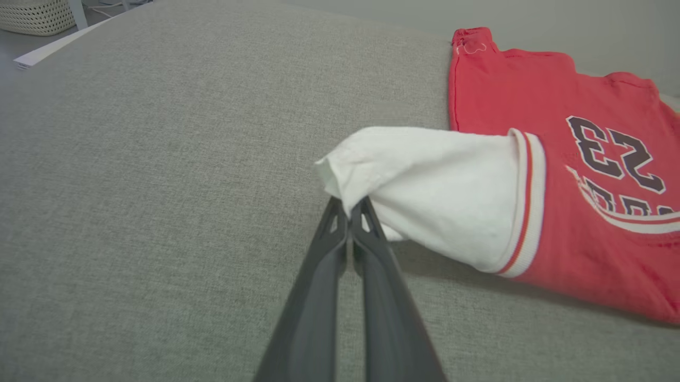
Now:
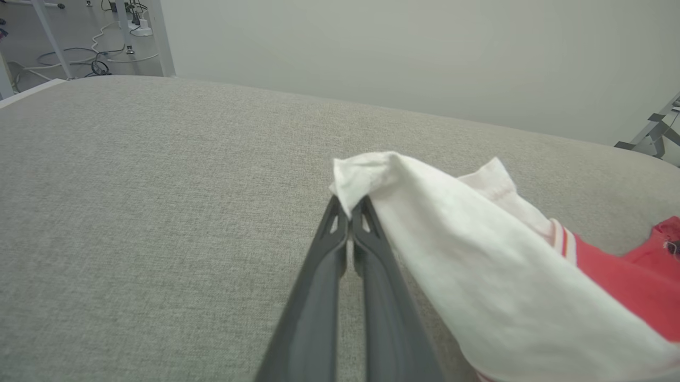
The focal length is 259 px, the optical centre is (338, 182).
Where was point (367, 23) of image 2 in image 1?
out of view
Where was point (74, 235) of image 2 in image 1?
[221, 82]
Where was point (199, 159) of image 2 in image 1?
[293, 48]
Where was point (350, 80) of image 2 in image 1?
[399, 15]
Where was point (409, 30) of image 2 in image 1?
out of view
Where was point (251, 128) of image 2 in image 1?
[326, 32]
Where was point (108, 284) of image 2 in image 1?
[252, 107]
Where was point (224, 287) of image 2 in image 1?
[327, 117]
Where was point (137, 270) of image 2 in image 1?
[269, 103]
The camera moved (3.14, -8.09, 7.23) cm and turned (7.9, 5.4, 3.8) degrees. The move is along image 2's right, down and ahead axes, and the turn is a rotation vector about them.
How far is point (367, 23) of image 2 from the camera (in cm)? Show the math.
In image 1: out of view, so can't triangulate
Depth ≈ 49.5 cm
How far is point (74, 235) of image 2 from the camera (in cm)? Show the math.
In image 1: (221, 82)
Lens distortion: too large to triangulate
Depth ≈ 14.9 cm
